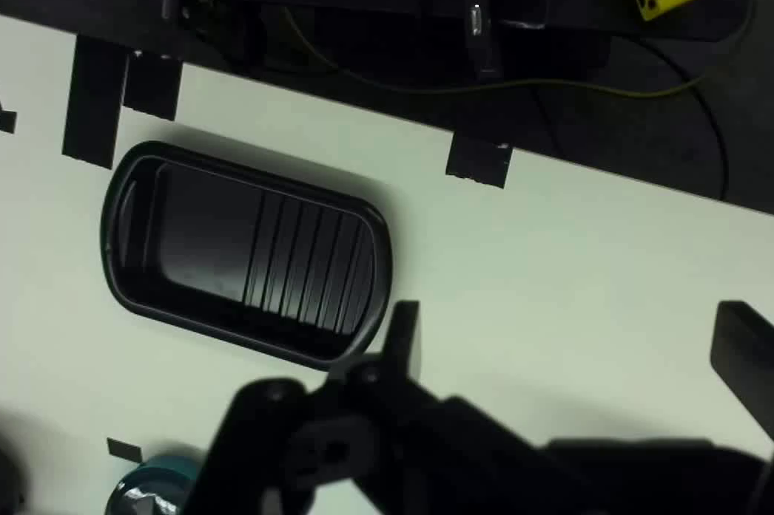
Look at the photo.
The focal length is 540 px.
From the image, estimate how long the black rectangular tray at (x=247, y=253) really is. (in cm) approximately 25.6 cm
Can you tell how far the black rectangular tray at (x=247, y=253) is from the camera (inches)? approximately 19.0 in
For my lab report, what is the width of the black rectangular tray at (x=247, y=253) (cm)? approximately 14.8 cm
